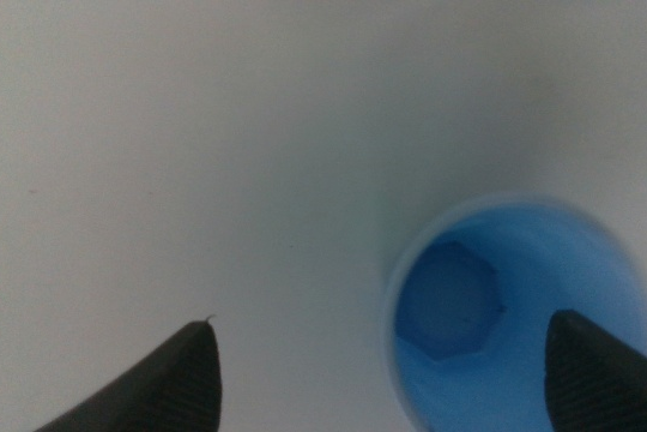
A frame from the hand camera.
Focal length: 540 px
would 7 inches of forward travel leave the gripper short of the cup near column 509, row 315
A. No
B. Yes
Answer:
A
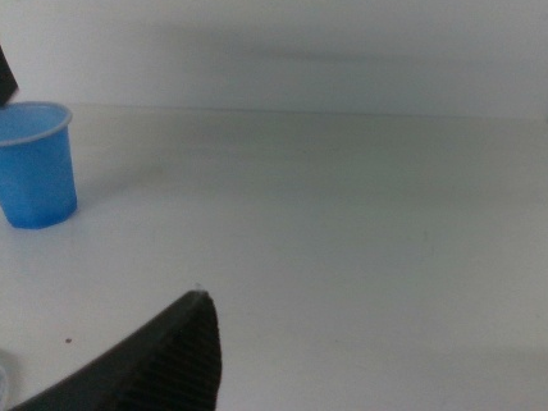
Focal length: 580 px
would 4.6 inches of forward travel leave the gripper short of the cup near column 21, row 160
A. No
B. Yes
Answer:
B
